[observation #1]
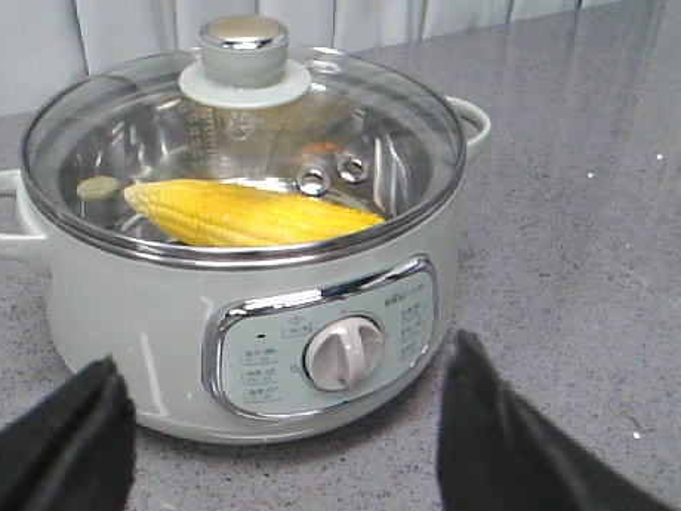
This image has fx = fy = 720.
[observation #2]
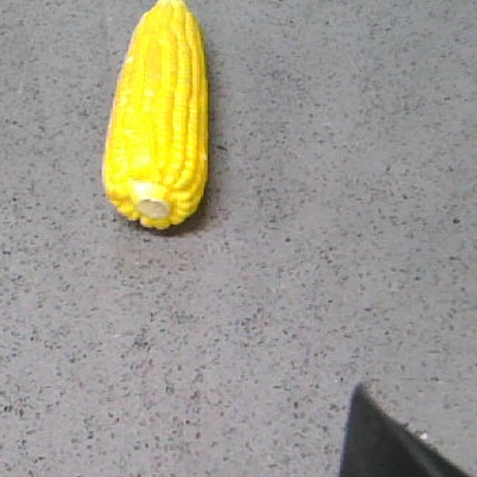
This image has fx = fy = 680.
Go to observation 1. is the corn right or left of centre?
left
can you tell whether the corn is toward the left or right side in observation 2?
left
